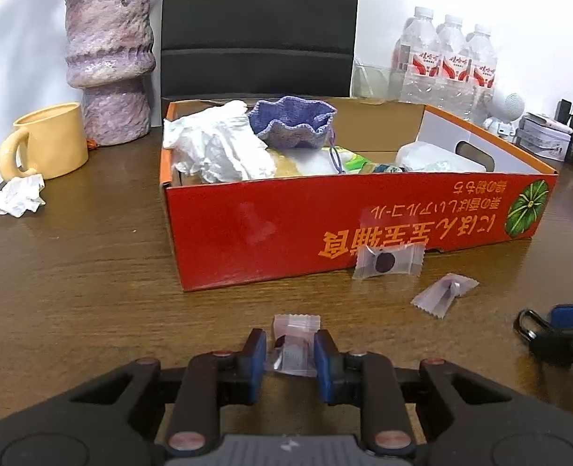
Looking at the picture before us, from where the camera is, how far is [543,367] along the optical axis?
0.160 meters

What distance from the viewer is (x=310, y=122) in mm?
241

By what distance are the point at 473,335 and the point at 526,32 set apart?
700 mm

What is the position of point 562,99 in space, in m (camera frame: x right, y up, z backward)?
(0.644, 0.325, -0.590)

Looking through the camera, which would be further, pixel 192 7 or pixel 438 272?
pixel 192 7

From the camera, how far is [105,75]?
38.4 cm

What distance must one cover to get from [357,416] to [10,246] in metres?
0.304

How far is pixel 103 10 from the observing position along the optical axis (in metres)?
0.338

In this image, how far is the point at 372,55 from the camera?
539 millimetres

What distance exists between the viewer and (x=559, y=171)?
520 mm

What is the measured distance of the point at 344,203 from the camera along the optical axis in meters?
0.200

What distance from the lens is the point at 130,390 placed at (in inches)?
2.89

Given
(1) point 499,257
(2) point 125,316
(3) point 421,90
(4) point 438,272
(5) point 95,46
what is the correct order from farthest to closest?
(3) point 421,90 → (5) point 95,46 → (1) point 499,257 → (4) point 438,272 → (2) point 125,316

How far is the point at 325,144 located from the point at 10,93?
1.974 ft

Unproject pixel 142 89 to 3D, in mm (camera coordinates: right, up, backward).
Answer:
(-210, 212, -453)

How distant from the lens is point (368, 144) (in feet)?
1.433

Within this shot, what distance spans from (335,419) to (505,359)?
0.110 meters

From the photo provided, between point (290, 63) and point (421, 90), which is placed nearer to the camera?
point (290, 63)

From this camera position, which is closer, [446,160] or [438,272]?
[438,272]

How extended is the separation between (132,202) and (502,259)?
334mm

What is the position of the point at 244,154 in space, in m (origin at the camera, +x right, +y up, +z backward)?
(-0.023, 0.043, -0.189)

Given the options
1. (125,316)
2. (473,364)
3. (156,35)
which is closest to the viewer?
(473,364)

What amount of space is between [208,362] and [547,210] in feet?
1.447
